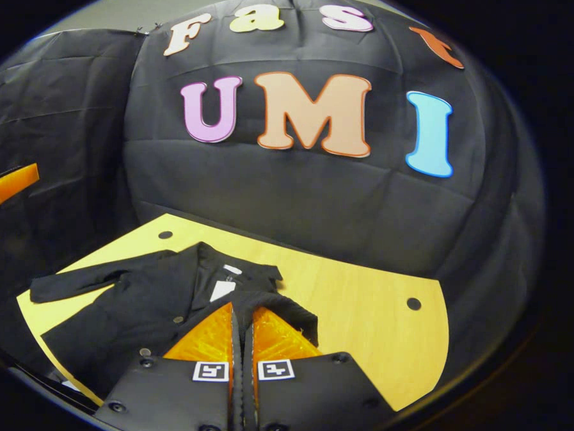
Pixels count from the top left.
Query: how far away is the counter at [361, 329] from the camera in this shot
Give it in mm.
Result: about 382mm
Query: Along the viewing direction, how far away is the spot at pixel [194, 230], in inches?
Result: about 28.3in
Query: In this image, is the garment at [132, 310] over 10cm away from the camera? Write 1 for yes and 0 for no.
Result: 1
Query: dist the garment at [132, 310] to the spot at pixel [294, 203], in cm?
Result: about 62.7cm
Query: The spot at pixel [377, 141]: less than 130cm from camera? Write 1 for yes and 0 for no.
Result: 1
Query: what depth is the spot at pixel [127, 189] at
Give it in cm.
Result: about 96.4cm
